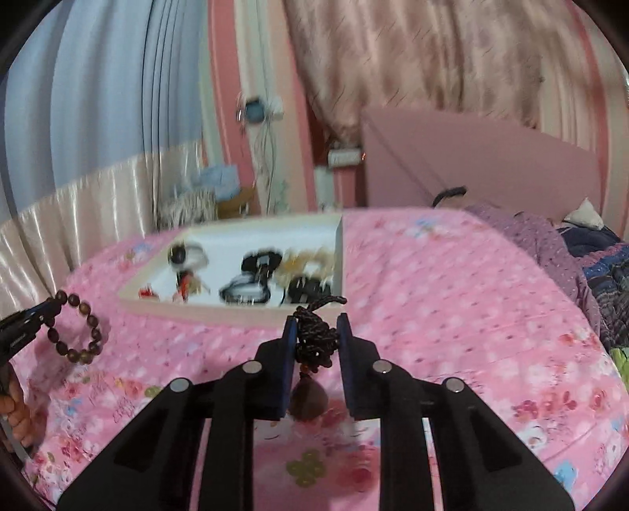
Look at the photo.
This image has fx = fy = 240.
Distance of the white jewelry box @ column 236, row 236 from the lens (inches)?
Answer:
18.1 in
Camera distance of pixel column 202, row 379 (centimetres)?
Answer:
19.0 cm
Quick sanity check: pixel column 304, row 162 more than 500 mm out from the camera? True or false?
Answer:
true
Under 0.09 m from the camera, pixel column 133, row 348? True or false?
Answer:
false
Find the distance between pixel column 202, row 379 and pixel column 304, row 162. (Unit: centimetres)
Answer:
104.7 cm
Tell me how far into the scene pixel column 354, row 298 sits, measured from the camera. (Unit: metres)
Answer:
0.273 m
